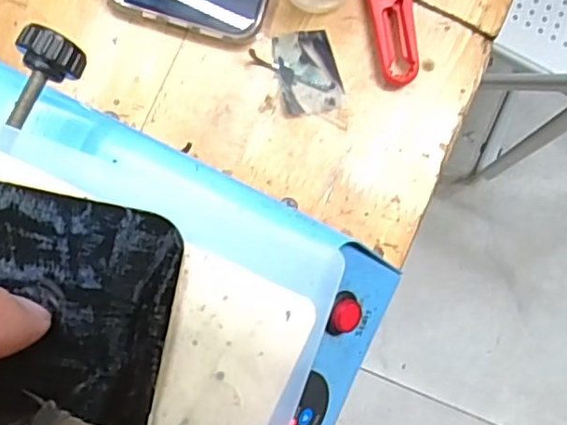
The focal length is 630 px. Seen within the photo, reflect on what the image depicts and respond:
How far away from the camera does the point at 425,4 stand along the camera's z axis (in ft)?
1.011

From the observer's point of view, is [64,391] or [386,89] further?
[386,89]

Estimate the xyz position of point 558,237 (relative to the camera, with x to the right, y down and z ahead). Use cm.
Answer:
(44.6, 4.1, 104.4)

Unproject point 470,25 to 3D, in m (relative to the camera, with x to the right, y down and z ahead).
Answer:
(0.091, -0.091, 0.312)

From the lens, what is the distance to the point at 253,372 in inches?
6.29

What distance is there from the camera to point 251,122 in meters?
0.296

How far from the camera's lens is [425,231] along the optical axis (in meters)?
1.015

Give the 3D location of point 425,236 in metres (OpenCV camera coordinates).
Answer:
(0.225, 0.039, 1.013)

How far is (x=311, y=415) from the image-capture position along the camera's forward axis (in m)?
0.242

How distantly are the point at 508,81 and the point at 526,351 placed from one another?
0.605 metres

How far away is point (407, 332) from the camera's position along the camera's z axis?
1020 millimetres

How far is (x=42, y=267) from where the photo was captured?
15.1cm

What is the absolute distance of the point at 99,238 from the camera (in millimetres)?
153

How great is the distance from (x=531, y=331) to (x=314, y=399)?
0.904 m

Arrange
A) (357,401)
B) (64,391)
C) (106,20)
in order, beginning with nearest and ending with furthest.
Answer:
(64,391), (106,20), (357,401)

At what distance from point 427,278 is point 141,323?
0.913 m

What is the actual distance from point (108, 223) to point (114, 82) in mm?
152

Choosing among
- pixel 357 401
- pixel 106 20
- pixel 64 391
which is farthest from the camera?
pixel 357 401

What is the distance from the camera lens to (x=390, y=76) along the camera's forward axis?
0.982 ft

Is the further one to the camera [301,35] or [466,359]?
[466,359]

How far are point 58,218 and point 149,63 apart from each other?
0.155 metres

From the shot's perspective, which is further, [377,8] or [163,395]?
[377,8]

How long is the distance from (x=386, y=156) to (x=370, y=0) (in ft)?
0.242
